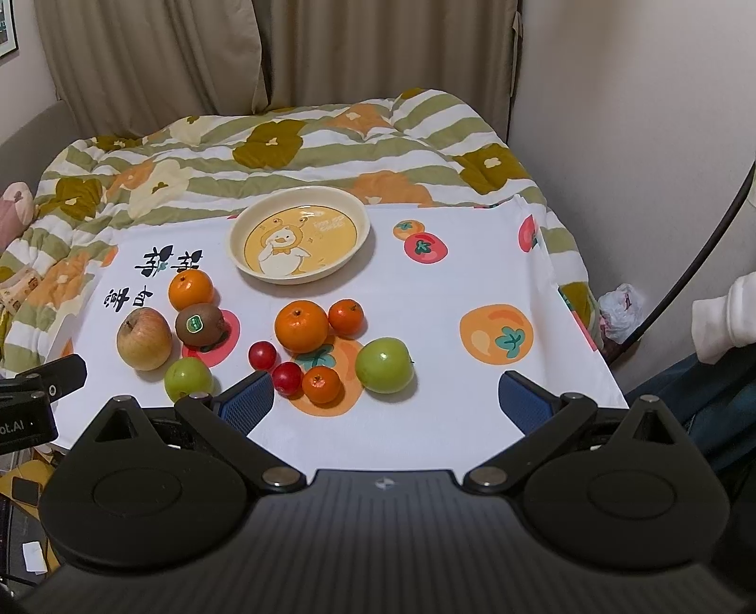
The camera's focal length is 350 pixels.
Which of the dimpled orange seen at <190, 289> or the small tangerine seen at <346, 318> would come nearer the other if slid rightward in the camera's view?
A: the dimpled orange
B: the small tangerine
A

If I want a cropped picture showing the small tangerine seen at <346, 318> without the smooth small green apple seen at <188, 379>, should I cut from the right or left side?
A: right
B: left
B

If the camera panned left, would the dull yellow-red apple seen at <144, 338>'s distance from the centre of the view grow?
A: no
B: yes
A

